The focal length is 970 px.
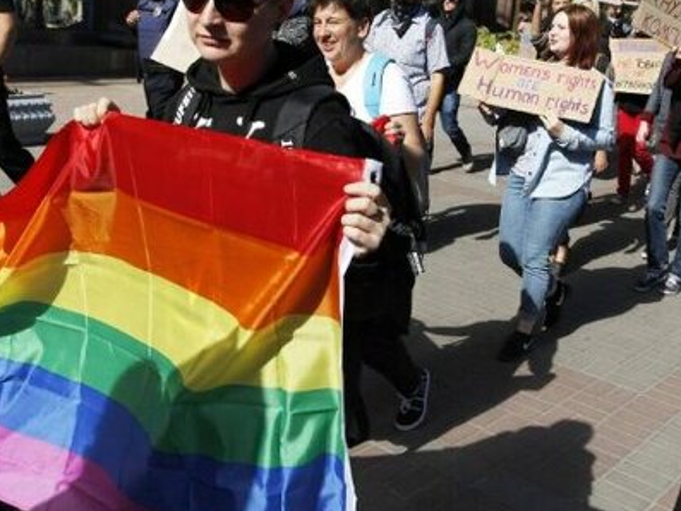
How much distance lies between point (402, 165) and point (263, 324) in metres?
0.75

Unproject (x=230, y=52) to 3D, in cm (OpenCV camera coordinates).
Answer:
(-27, -51, 247)

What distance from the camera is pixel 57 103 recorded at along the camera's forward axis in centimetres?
1184

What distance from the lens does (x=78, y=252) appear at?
108 inches

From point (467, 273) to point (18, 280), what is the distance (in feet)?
15.3

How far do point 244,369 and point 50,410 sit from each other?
0.62m

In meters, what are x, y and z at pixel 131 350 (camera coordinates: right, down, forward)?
(-0.54, 0.25, 2.60)

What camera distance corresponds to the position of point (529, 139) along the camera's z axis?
5637 millimetres

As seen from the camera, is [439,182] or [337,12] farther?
[439,182]

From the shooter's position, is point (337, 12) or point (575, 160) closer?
point (337, 12)

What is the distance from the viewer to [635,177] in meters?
11.6

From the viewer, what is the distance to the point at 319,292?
94.8 inches

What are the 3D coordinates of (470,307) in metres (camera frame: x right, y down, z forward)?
(0.86, 0.34, 6.33)

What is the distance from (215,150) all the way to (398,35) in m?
5.13

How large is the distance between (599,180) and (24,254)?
31.1 ft

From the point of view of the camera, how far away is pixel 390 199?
2635 mm

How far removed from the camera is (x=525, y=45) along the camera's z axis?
839cm

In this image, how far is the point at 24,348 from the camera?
2.75m

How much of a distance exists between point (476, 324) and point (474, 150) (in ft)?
21.2

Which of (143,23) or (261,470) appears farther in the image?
(143,23)

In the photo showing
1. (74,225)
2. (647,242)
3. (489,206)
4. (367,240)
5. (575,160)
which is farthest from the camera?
(489,206)

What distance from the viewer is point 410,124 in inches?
155

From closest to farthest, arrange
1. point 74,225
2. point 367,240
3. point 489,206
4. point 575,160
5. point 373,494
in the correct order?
point 367,240 < point 74,225 < point 373,494 < point 575,160 < point 489,206
